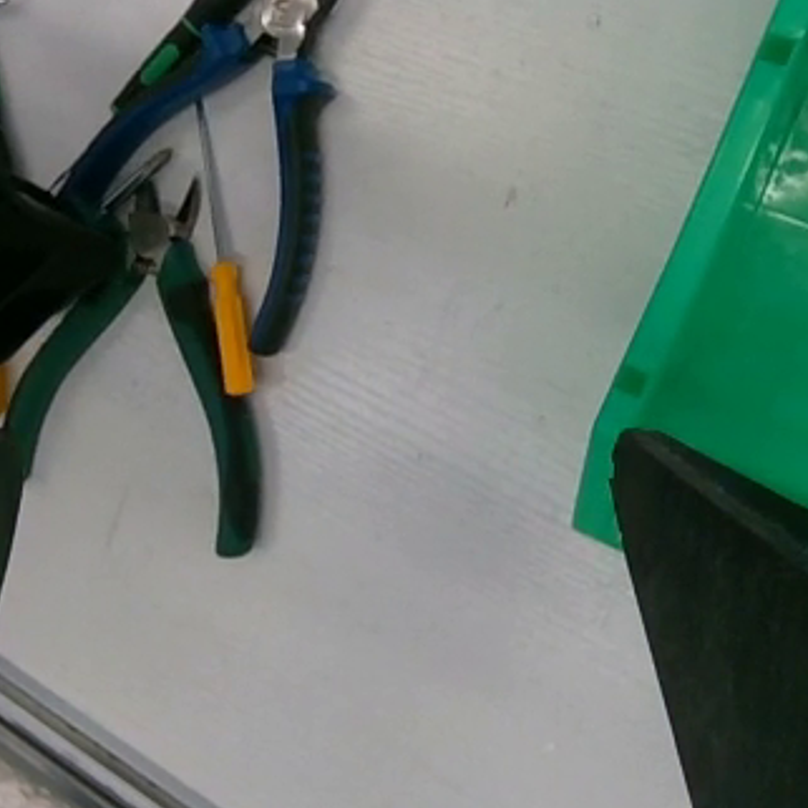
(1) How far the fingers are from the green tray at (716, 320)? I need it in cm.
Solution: ~20.6cm
